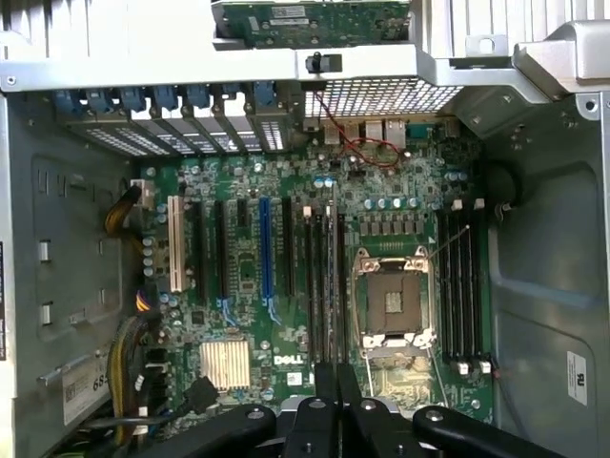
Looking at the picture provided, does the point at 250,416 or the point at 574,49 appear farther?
the point at 574,49

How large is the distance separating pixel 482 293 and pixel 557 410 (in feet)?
0.37

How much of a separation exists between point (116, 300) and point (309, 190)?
19.3 cm

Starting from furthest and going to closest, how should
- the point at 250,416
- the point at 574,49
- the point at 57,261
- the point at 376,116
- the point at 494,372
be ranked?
1. the point at 494,372
2. the point at 376,116
3. the point at 57,261
4. the point at 574,49
5. the point at 250,416

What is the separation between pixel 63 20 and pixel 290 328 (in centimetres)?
37.8

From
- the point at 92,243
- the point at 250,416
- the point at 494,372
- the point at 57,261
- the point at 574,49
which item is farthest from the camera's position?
the point at 494,372

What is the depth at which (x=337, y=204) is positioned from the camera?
35.3cm

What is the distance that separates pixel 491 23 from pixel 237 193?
1.011 ft

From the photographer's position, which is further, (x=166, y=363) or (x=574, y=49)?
(x=166, y=363)

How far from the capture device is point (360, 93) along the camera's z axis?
10.45 inches

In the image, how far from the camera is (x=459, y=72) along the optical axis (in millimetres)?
217

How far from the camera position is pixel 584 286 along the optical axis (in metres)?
0.23

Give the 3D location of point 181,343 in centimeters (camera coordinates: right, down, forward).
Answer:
(-11.5, 10.4, 35.1)

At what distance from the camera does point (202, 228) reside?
0.34 meters

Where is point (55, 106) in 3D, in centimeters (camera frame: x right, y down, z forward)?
(-16.0, -8.2, 24.0)

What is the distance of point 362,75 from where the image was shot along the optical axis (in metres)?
0.20

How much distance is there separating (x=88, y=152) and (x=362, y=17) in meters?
0.24

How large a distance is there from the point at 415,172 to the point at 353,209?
68 millimetres

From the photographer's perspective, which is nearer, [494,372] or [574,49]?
[574,49]

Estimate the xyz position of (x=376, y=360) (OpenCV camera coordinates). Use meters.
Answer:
(0.067, 0.119, 0.351)

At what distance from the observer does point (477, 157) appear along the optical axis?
1.161ft

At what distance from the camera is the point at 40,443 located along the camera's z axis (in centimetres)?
22.2

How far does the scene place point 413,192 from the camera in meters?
0.35
